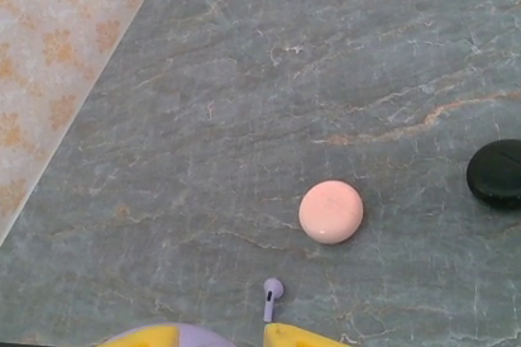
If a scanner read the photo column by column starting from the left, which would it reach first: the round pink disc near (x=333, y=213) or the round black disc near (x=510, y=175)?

The round pink disc

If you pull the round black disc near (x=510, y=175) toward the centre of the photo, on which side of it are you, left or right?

Left

